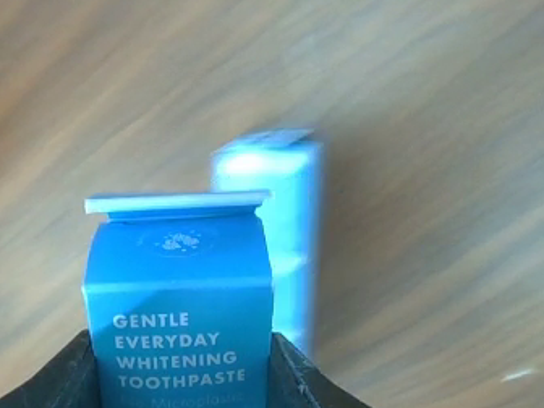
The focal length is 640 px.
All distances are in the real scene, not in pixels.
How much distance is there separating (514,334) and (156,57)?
0.620 feet

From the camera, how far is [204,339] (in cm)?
12.1

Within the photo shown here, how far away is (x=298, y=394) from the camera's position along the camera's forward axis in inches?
3.94

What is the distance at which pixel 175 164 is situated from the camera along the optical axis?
0.282 metres

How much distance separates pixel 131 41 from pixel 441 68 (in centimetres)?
12.6

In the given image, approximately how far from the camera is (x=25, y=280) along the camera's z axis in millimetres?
306

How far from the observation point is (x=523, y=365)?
273 mm

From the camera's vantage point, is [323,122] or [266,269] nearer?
[266,269]

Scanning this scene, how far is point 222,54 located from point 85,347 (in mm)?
173

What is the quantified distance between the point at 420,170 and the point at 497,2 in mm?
66

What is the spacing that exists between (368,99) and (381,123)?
0.011 m

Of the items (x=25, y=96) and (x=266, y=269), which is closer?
(x=266, y=269)

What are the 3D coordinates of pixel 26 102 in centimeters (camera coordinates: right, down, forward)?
(-11.3, -4.7, 28.8)

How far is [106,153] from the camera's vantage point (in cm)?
28.6

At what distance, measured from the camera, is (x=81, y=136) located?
28.6 centimetres

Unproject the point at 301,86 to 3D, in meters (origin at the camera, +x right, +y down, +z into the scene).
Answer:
(0.011, -0.047, 0.267)

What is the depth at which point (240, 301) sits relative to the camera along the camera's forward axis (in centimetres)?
11.9

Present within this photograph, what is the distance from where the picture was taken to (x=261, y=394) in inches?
5.15

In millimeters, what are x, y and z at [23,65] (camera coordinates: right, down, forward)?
(-113, -63, 285)

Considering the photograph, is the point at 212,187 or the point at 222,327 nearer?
the point at 222,327

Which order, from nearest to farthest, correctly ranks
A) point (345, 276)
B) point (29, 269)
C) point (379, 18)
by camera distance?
point (379, 18)
point (345, 276)
point (29, 269)

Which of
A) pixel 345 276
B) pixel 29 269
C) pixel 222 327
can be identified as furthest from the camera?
pixel 29 269

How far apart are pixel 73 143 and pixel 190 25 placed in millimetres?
75
